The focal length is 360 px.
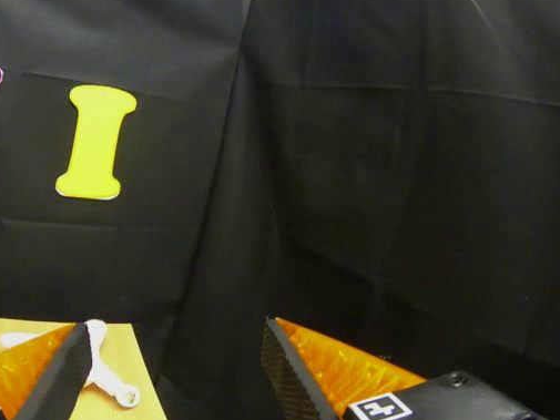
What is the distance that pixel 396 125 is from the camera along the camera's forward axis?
611 mm

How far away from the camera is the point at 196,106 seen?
2.969ft

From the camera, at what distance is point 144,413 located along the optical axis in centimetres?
47.0

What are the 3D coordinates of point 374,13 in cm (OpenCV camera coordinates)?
(22.8, -43.6, 61.6)

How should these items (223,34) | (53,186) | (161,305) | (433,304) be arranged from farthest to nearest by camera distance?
(161,305) → (223,34) → (53,186) → (433,304)

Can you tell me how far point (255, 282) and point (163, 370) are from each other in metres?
0.656

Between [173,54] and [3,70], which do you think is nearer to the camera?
[3,70]

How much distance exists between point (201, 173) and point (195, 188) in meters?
0.054

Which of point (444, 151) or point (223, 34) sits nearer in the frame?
point (444, 151)

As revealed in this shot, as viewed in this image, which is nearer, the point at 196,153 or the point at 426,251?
the point at 426,251

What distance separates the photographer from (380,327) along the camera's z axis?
0.612 meters

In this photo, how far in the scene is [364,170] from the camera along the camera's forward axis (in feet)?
2.170

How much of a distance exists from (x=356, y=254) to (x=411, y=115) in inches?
11.80

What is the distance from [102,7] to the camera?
0.640 m

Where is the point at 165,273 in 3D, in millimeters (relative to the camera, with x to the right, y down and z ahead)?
(-340, 227, 1037)

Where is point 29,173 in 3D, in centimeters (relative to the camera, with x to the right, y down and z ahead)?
(-58.4, -8.7, 67.8)

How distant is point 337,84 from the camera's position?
2.303 ft

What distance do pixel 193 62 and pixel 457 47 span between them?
0.668 m

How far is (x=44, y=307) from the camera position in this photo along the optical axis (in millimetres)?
822

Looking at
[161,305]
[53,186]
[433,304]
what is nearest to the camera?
[433,304]

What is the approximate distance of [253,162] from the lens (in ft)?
2.996

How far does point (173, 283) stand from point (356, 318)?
638 millimetres

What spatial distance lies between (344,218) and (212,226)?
45.0 centimetres
